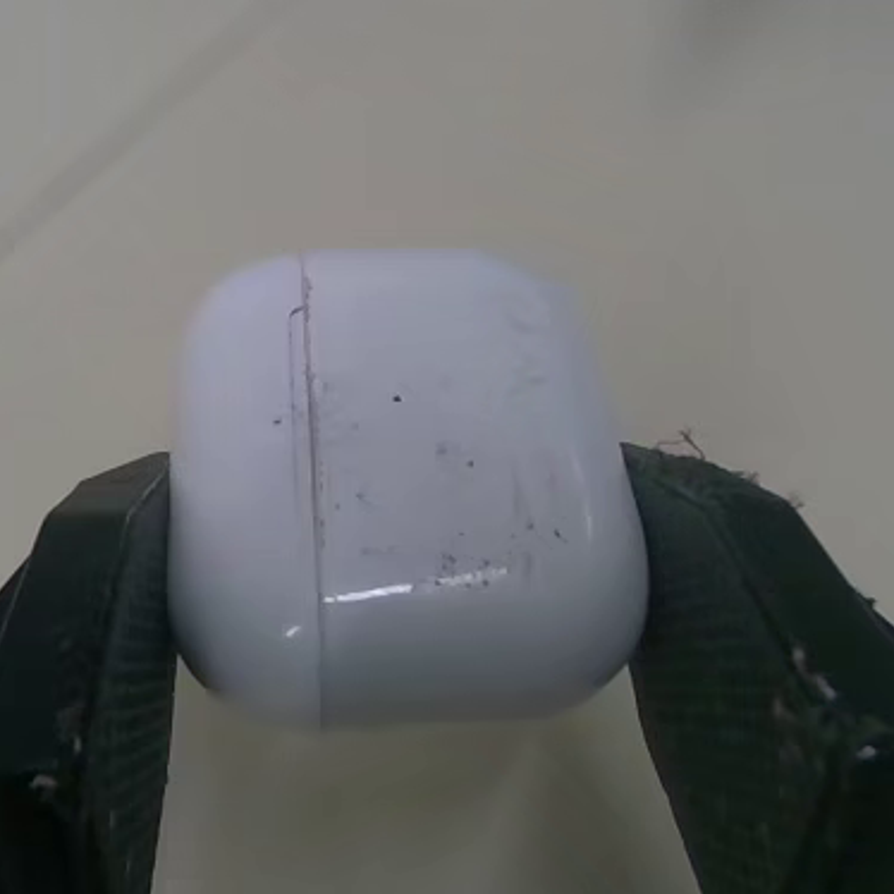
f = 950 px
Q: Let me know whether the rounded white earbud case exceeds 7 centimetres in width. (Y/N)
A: N
